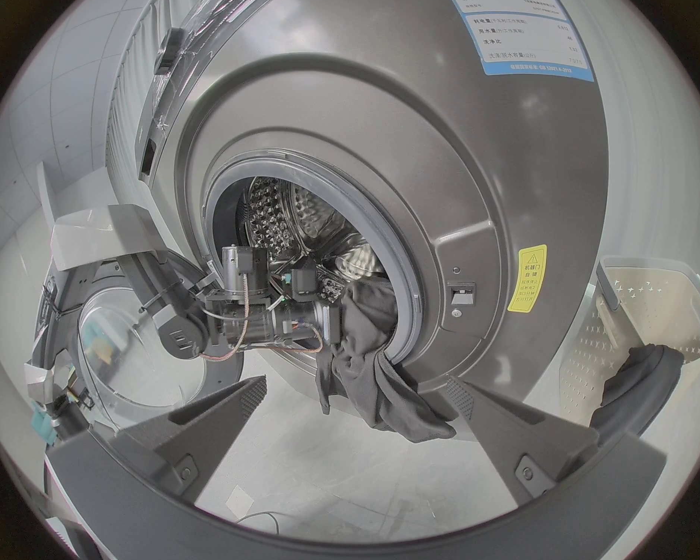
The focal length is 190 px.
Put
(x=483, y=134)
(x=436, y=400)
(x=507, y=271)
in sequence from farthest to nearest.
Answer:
(x=436, y=400) → (x=507, y=271) → (x=483, y=134)

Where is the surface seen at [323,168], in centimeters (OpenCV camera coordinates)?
(-1.9, -7.8, 12.4)

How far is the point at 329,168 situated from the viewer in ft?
0.411

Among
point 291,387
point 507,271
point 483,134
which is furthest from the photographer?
point 291,387

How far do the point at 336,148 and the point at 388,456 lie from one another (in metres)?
0.595

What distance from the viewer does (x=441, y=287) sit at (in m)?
0.147

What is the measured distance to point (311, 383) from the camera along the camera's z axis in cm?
45.1

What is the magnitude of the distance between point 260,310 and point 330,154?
0.177 metres

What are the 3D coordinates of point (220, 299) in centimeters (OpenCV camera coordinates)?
(-14.7, 2.2, 19.6)

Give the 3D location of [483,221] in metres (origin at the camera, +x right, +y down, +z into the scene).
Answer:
(0.082, -0.036, 0.102)

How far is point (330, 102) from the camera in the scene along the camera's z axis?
0.097 metres

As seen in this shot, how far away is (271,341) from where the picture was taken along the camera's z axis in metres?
0.219

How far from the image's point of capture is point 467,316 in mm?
149

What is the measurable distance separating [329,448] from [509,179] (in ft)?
2.120

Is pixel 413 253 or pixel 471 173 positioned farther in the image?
pixel 413 253

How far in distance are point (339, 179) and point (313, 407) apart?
0.657 m

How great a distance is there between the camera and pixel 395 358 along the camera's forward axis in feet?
0.732

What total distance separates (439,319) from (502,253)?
84mm

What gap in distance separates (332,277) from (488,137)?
572mm

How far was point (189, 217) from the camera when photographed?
10.00 inches

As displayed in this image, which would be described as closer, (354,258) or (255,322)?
(255,322)

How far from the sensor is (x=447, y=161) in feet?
0.303

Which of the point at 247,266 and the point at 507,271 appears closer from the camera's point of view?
the point at 507,271
